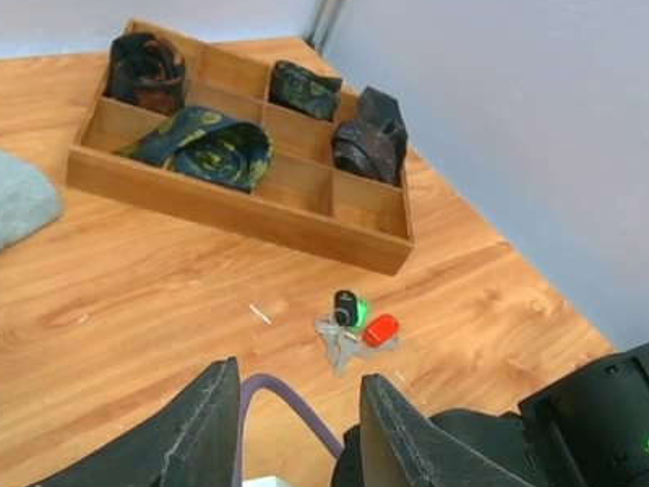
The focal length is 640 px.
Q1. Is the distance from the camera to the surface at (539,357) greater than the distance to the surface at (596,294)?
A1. no

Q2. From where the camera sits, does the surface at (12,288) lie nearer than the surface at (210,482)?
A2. no

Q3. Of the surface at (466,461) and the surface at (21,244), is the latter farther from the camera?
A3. yes

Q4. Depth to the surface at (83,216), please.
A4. 582 mm

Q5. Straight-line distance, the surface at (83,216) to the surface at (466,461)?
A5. 552 mm

